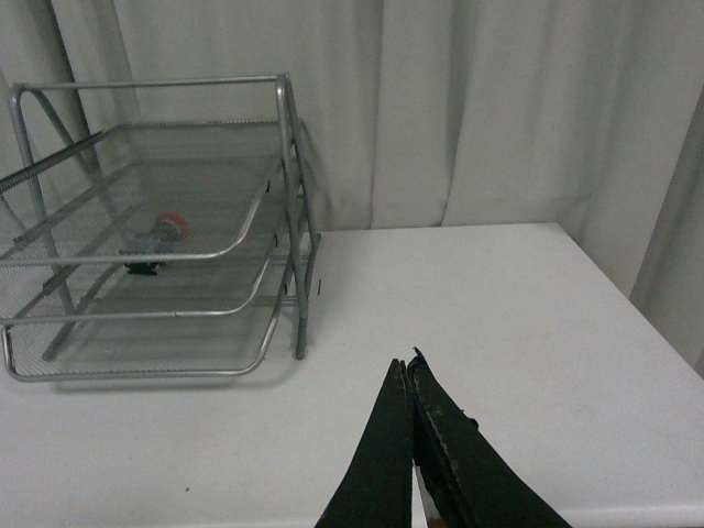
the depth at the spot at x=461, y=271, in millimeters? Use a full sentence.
The spot at x=461, y=271 appears at a camera distance of 606 millimeters.
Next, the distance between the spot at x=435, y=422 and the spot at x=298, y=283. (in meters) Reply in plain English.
Straight-line distance, the spot at x=435, y=422 to the spot at x=298, y=283: 0.414 meters.
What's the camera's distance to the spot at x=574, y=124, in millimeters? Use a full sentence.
The spot at x=574, y=124 appears at a camera distance of 613 millimeters.
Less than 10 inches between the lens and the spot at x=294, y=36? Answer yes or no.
no
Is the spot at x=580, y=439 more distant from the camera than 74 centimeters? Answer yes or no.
no
